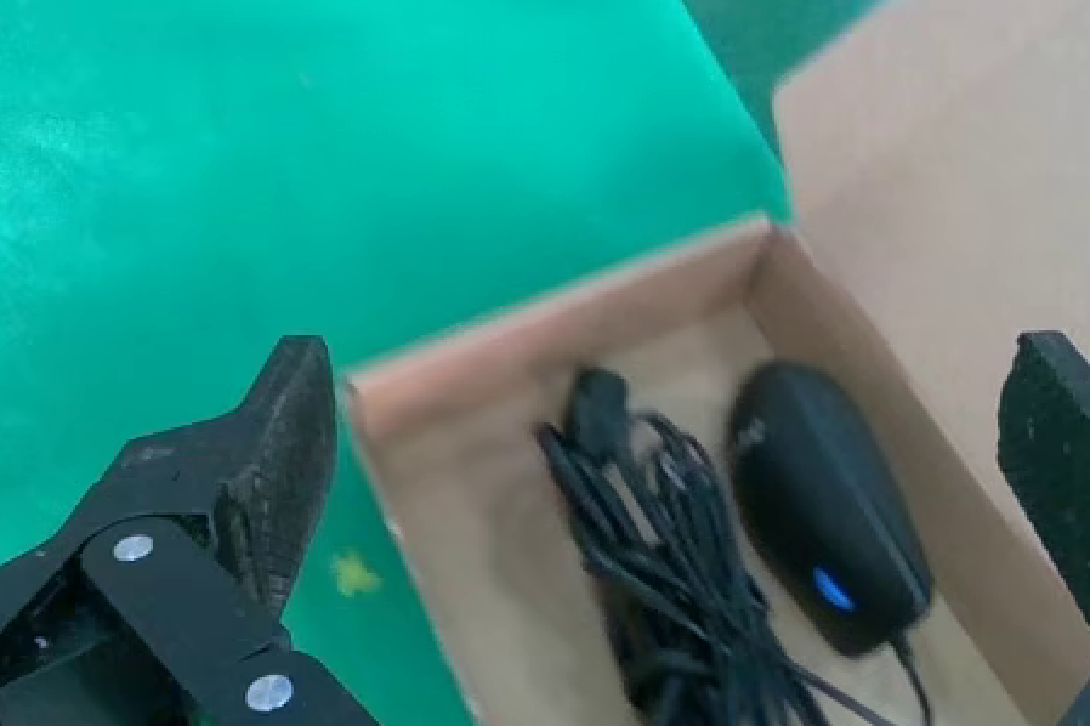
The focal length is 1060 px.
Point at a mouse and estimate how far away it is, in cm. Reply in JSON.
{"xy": [829, 508], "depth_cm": 35.4}
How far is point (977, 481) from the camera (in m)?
0.343
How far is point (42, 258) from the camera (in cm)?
39.7
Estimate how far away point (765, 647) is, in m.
0.344
